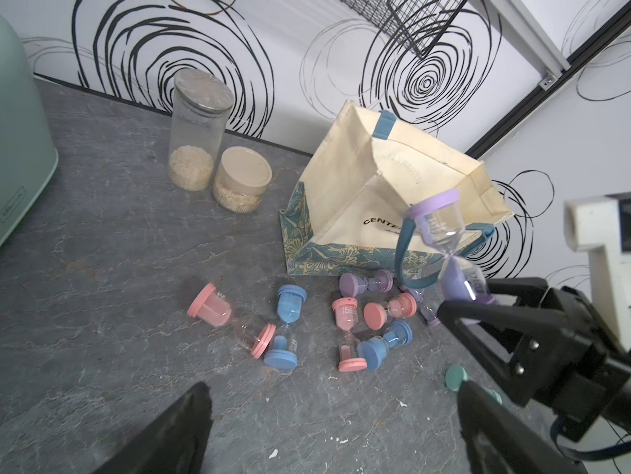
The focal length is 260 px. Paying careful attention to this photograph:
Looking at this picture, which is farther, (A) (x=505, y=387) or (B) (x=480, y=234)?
(B) (x=480, y=234)

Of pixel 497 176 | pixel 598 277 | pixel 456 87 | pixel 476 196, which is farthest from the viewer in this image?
pixel 497 176

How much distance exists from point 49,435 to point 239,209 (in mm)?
306

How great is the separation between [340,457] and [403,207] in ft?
1.024

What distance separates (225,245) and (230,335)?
0.130 meters

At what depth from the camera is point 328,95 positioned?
584 millimetres

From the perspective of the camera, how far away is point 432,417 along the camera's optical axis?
0.434 meters

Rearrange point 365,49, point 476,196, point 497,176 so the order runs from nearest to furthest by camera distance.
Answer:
point 476,196 → point 365,49 → point 497,176

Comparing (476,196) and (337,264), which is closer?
(337,264)

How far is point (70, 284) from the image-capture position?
1.018ft

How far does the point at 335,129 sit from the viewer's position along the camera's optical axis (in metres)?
0.364

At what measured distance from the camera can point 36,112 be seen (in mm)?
296

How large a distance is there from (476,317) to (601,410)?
0.078 meters

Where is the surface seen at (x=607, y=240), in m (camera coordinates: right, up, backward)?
(0.181, -0.002, -0.151)

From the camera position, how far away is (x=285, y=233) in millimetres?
480

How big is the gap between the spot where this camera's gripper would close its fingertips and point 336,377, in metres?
0.333

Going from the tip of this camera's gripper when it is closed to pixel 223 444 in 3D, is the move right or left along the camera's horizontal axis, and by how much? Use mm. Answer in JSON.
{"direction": "left", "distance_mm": 107}

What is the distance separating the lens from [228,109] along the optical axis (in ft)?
1.151

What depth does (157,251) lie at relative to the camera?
1.219ft

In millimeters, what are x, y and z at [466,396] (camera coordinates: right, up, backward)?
(50, -50, -84)

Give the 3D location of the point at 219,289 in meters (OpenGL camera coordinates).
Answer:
(-0.133, -0.069, -0.382)

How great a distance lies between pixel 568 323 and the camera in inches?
6.23

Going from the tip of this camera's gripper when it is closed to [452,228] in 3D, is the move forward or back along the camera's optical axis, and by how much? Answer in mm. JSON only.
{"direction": "forward", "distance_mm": 117}

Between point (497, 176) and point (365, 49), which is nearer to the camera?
point (365, 49)

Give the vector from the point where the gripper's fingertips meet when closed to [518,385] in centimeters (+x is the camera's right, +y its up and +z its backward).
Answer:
(13.6, -4.7, -8.1)

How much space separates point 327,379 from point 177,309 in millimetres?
225

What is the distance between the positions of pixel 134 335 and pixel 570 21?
37.52 inches
